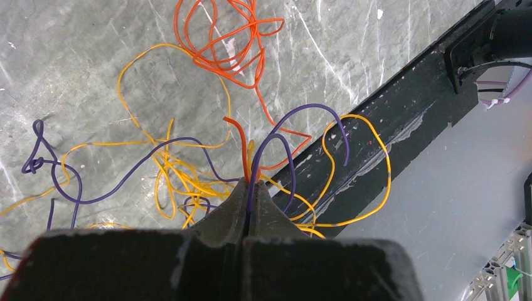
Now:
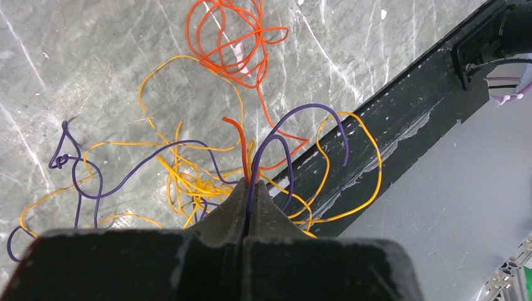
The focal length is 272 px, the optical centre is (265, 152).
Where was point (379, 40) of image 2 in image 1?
[375, 40]
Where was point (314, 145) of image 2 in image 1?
[308, 147]
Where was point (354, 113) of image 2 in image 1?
[351, 114]
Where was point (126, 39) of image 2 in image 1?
[107, 30]
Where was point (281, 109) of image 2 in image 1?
[275, 110]
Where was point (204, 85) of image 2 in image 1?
[194, 83]
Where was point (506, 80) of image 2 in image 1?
[493, 84]
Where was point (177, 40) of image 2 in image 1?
[164, 33]
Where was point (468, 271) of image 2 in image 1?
[454, 273]
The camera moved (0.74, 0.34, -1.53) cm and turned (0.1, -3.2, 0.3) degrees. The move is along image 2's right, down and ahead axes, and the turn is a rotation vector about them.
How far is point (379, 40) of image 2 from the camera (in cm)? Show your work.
Match in image 1: (375, 40)
Lens distortion: small
Without the rotation = (375, 40) rotated by (-0.1, 3.2, -0.3) degrees = (392, 37)
Disparity in x = 392 - 379 = 13 px
Pixels from centre = 392 - 265 = 127 px
Depth = (focal length * move right - pixels from centre * move ahead) / disparity = (272 * 0.74 - 127 * (-1.53)) / 13 = (201.28 - (-194.31)) / 13 = 395.59 / 13 = 30.4 cm
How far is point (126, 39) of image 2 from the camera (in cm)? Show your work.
Match in image 1: (107, 30)
Lens distortion: small
Without the rotation = (107, 30) rotated by (-0.1, 3.2, -0.3) degrees = (126, 35)
Disparity in y = 35 - 39 = -4 px, too small to triangulate
Depth ~ 21.5 cm
